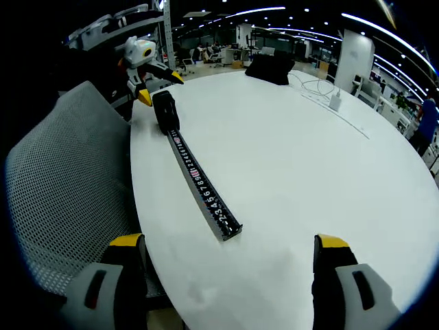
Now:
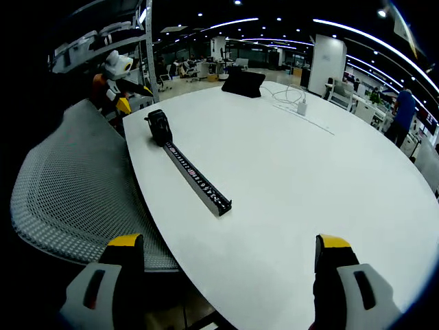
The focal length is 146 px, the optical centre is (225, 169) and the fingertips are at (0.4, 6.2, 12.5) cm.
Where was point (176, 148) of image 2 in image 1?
[181, 139]
